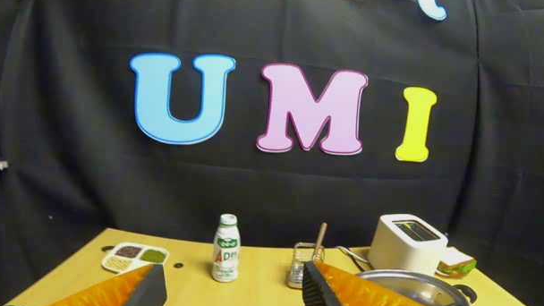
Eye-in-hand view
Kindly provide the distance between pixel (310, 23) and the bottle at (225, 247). Roughly 32.8 inches
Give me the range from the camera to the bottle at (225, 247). Roughly 24.3 inches
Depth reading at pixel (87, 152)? Roughly 30.7 inches
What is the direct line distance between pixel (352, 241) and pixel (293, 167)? Roughly 15.0 inches
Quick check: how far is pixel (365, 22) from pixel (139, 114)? Roughly 34.3 inches
